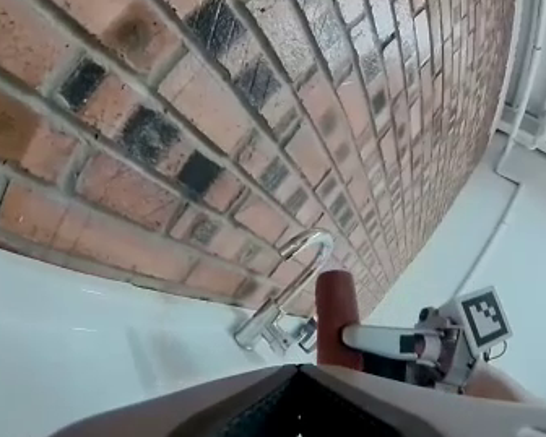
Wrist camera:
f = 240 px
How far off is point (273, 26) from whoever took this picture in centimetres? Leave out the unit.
24.3
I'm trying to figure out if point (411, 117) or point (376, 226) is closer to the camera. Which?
point (411, 117)
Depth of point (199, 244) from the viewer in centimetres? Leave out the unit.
33.7
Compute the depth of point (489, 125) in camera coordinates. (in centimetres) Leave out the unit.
121.0
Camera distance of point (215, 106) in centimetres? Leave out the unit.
25.7
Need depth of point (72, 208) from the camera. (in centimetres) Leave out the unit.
21.1
